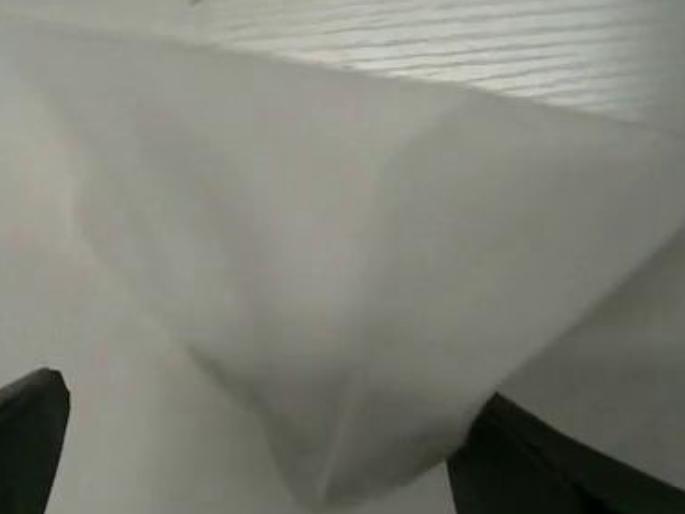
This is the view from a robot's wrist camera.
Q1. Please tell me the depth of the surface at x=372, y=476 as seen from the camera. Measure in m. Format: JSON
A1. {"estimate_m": 0.199}

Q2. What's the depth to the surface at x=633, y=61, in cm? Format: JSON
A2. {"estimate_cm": 17.3}

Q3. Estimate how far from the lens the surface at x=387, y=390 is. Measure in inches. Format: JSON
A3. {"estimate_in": 7.5}

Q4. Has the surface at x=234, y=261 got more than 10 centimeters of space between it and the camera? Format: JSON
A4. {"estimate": true}

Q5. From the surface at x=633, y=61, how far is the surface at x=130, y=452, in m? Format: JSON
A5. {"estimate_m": 0.179}

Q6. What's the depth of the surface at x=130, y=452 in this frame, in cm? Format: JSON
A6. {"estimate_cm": 22.1}

